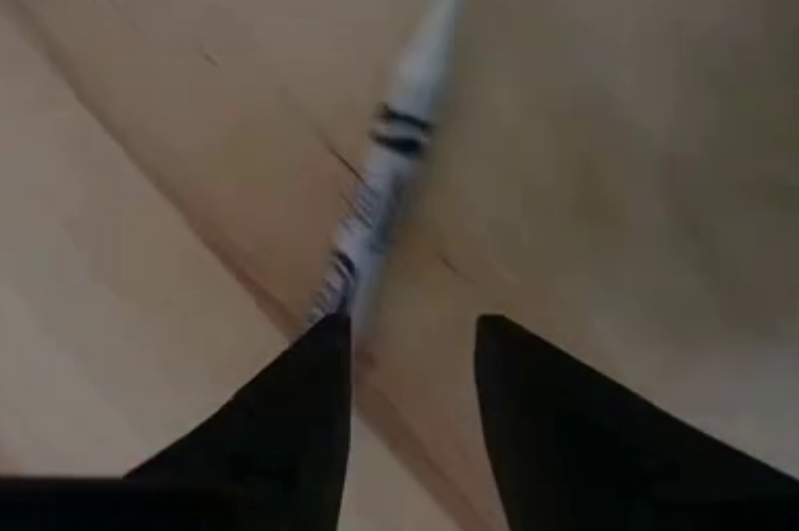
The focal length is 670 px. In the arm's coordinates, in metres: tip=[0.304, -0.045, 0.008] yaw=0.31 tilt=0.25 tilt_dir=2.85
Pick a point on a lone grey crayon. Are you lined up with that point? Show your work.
Lone grey crayon: pixel (387, 164)
Going straight down, the gripper lands at: (430, 321)
Error right in the picture ≈ -0.008 m
Error up in the picture ≈ 0.028 m
Picture right, in the arm's axes = (cos(yaw), sin(yaw)) = (cos(0.31), sin(0.31)) = (0.952, 0.305)
Picture up, in the arm's axes = (-sin(yaw), cos(yaw)) = (-0.305, 0.952)
Move = error right × picture right + error up × picture up = -0.008 × (0.952, 0.305) + 0.028 × (-0.305, 0.952) = (-0.016, 0.024) m
New position = tip + move = (0.304, -0.045) + (-0.016, 0.024) = (0.288, -0.021) m
Length of the move = √((-0.016)² + 0.024²) = 0.029 m
Lined up (within 0.02 m)? 0.029 ≥ 0.02, so no
